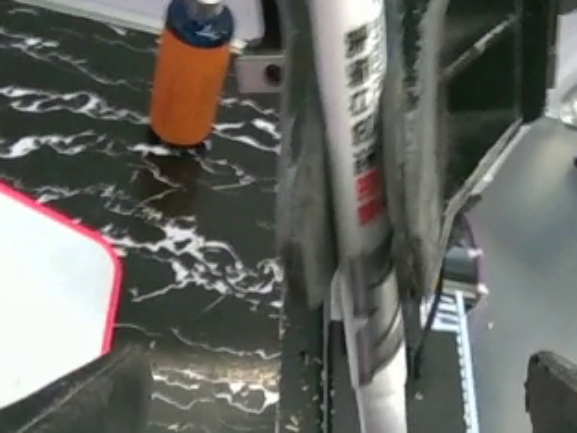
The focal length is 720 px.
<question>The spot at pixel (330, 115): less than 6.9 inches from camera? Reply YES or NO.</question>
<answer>YES</answer>
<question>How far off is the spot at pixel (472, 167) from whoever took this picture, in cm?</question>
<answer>Around 14.8 centimeters</answer>
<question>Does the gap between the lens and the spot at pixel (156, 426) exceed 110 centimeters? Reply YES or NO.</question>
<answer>NO</answer>
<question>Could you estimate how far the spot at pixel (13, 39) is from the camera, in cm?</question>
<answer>Around 70.4 centimeters</answer>
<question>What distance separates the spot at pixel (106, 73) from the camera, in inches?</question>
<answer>Around 28.0 inches</answer>
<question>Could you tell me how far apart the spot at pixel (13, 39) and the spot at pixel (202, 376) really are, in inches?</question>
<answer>Around 14.8 inches</answer>
